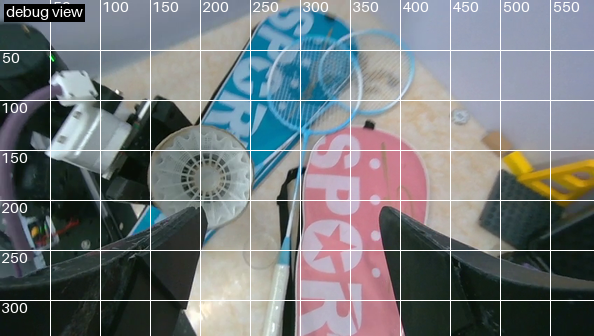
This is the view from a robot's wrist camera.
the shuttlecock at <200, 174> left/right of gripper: left
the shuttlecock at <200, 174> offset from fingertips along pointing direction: 2 inches
